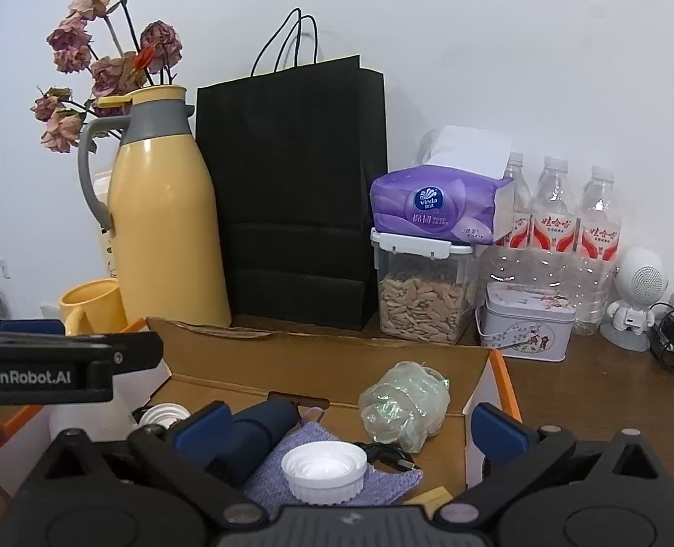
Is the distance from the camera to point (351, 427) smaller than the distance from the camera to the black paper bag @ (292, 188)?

yes

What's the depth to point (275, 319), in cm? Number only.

49.5

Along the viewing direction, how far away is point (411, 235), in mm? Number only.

379

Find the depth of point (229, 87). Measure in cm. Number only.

44.0

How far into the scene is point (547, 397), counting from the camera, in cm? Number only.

30.1

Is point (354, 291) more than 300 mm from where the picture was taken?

yes

